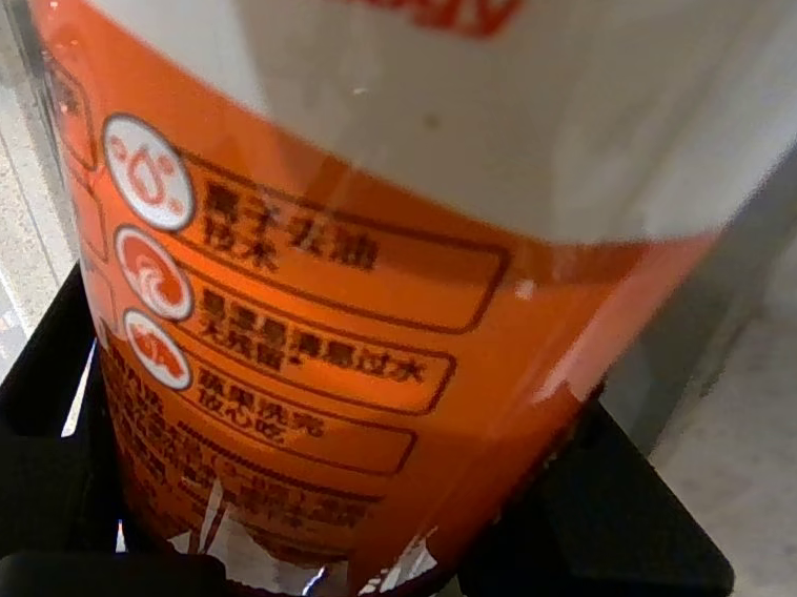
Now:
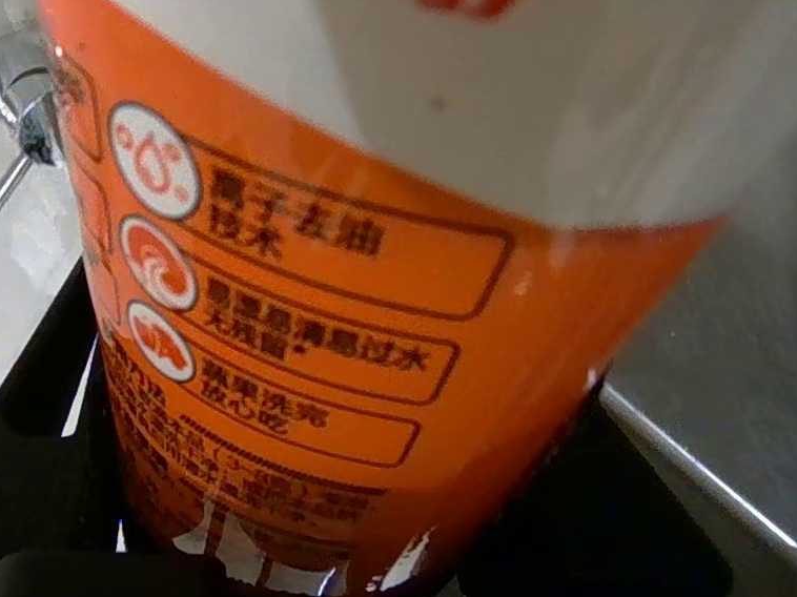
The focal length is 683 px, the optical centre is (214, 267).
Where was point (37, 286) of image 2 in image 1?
out of view
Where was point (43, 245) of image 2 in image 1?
out of view
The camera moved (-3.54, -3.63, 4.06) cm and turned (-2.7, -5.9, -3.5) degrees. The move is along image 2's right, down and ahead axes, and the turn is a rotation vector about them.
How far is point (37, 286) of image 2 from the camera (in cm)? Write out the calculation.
Same point in image 1: out of view, so can't triangulate
Estimated depth: about 59.6 cm
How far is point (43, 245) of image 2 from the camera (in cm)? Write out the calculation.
Same point in image 1: out of view, so can't triangulate
Estimated depth: about 57.5 cm
